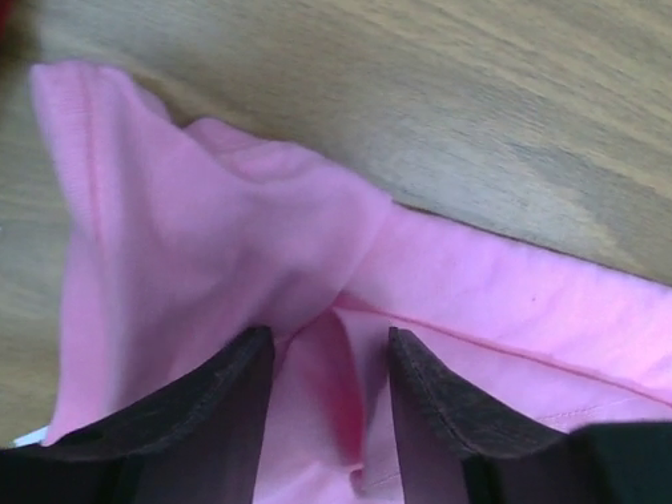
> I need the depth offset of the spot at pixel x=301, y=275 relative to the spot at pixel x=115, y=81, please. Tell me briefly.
By about 2.8 centimetres.
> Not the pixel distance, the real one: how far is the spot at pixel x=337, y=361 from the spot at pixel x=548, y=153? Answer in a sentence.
My estimate is 9.1 centimetres.
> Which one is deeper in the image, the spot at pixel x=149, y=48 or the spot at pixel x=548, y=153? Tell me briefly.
Looks like the spot at pixel x=548, y=153.
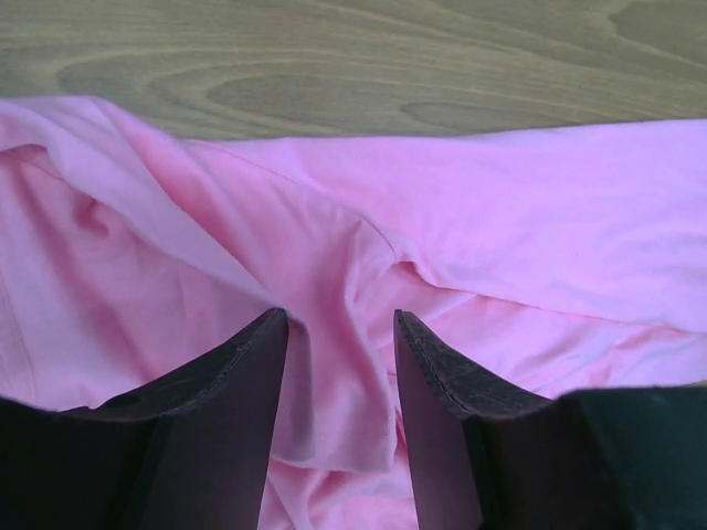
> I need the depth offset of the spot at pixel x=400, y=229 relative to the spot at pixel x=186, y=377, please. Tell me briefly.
By about 13.1 centimetres.
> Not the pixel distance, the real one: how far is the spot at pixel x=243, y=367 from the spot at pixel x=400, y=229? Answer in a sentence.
My estimate is 13.8 centimetres.
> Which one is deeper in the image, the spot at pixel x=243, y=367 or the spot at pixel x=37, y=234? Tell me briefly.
Looks like the spot at pixel x=37, y=234.
